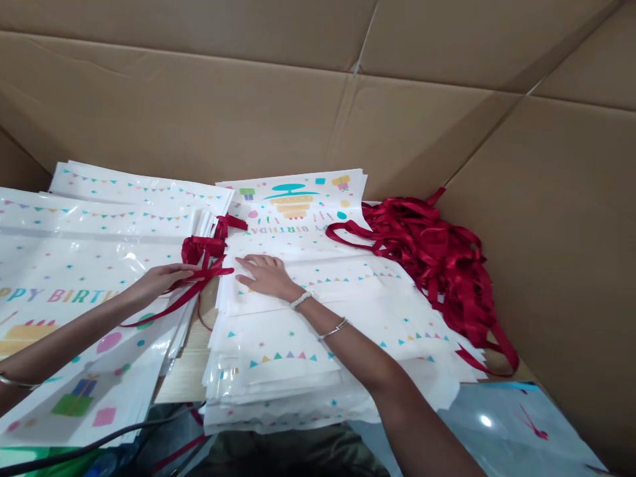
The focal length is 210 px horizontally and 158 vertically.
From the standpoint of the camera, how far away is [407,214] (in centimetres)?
64.1

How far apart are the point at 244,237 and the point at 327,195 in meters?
0.297

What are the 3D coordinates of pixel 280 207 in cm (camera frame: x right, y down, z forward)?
(-11.7, -12.5, 63.5)

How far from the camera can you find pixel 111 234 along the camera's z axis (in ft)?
1.341

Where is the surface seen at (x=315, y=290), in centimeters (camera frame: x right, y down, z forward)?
(-0.7, 14.3, 42.8)

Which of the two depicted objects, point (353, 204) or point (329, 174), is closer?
point (329, 174)

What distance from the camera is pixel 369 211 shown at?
2.191 feet

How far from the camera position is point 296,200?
0.634m

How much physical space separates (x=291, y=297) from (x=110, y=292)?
0.356 meters

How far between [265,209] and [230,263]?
26.0cm

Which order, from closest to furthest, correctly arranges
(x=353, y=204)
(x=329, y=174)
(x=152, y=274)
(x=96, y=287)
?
(x=152, y=274) → (x=96, y=287) → (x=329, y=174) → (x=353, y=204)

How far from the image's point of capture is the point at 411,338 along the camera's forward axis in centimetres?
39.5

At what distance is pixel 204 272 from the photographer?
42.0 centimetres

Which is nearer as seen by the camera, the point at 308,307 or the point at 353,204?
the point at 308,307

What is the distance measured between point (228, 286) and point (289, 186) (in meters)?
0.394

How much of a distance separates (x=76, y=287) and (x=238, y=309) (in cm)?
32.8

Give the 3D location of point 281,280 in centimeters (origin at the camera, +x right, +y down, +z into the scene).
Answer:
(-7.1, 10.6, 39.1)

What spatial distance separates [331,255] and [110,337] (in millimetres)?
461

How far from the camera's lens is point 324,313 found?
14.02 inches

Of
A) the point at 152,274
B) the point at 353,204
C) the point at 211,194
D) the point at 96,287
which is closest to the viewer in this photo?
the point at 152,274

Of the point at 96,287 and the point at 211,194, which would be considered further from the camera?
the point at 211,194

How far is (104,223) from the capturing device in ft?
1.362

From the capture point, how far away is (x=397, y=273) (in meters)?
0.512
